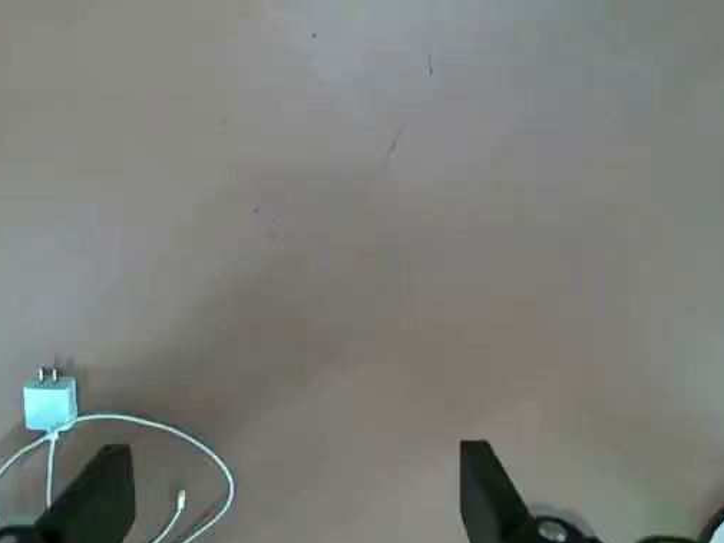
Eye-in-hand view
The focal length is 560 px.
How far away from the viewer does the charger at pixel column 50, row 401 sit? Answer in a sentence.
The camera is 49.7 cm from the charger at pixel column 50, row 401.

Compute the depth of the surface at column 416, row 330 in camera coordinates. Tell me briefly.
About 52.8 cm.

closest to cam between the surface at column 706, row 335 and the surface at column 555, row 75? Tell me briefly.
Going with the surface at column 555, row 75.

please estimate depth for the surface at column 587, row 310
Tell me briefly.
Around 53.3 cm.

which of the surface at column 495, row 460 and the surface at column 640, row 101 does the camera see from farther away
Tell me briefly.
Probably the surface at column 640, row 101.

